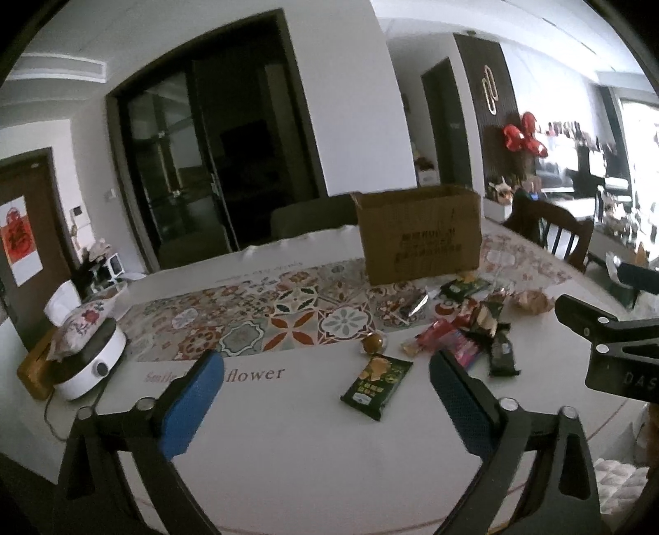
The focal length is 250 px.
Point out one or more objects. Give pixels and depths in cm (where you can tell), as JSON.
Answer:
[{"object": "open cardboard box", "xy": [419, 233], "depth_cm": 41.4}, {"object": "small round brown snack", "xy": [372, 343], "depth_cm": 32.2}, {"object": "table", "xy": [313, 445], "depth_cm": 21.8}, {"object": "white appliance", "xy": [89, 362]}, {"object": "green chip packet", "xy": [376, 386], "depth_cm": 25.8}]

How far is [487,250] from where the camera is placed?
1.630 ft

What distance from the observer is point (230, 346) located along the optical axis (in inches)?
15.57

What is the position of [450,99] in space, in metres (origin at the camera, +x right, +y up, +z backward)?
(1.518, 2.207, -2.241)

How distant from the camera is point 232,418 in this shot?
0.26 meters

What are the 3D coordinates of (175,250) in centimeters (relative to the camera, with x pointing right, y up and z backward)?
(-64.0, 12.7, -93.5)

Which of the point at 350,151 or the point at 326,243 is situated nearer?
the point at 326,243

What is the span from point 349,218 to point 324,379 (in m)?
0.69

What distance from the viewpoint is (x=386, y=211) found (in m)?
0.40

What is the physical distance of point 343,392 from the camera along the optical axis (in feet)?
0.90

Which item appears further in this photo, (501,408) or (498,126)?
(498,126)

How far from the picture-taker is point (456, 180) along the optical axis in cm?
289.0

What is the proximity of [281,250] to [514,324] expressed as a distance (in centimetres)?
67.5

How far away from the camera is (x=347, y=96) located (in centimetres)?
124.6

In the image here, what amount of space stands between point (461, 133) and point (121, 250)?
146.93 inches

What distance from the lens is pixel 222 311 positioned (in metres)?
0.51

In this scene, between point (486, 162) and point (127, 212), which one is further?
point (486, 162)

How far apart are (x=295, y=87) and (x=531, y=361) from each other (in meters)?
1.67
